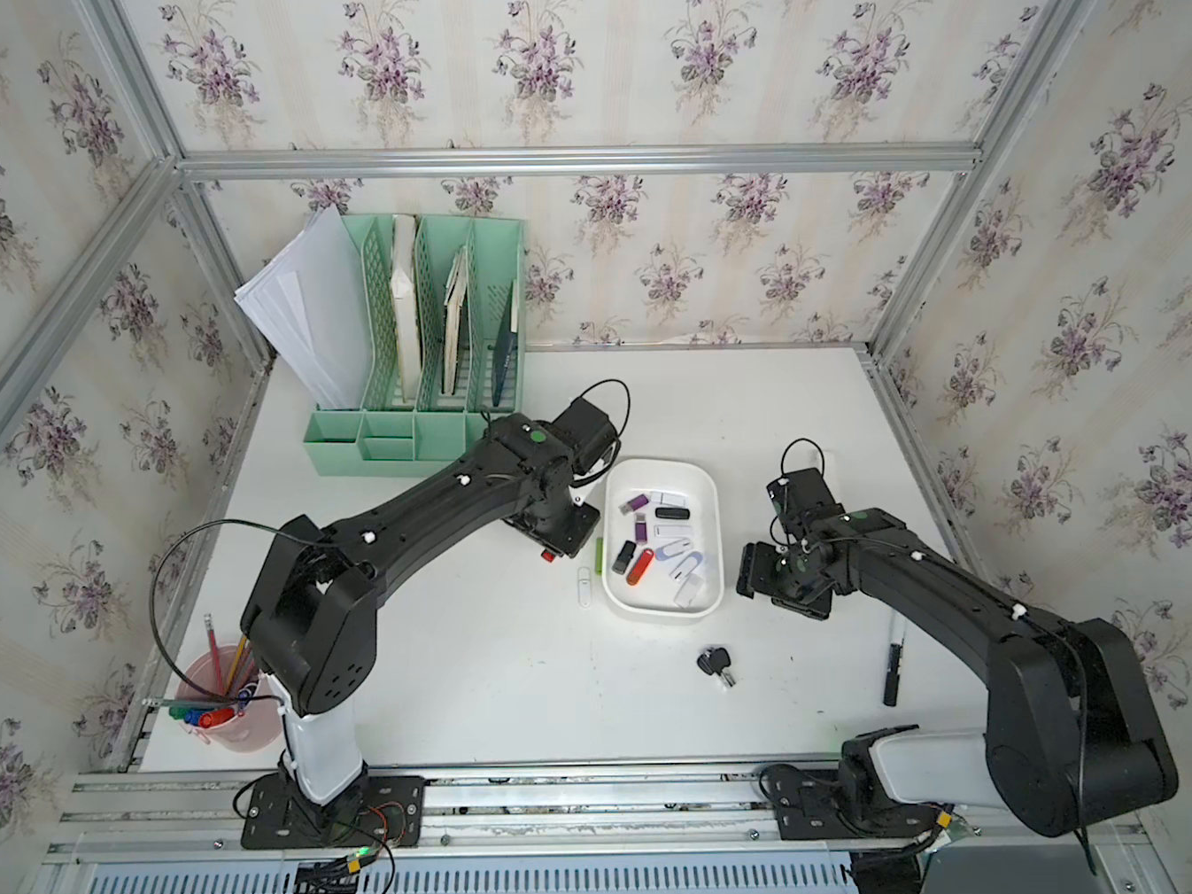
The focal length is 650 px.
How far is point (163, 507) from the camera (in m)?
0.964
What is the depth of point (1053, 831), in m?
0.425
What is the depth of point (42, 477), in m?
0.740
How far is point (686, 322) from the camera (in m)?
1.239
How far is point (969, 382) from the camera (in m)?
1.043
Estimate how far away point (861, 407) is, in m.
1.175
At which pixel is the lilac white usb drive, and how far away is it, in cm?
(680, 572), 93.1 cm
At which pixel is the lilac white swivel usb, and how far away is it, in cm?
(663, 552), 95.6 cm
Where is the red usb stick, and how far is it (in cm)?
(635, 573), 93.6 cm
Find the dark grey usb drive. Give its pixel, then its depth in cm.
(626, 550), 95.5 cm
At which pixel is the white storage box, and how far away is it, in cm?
(662, 544), 96.3 cm
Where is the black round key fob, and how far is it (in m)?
(717, 661), 0.832 m
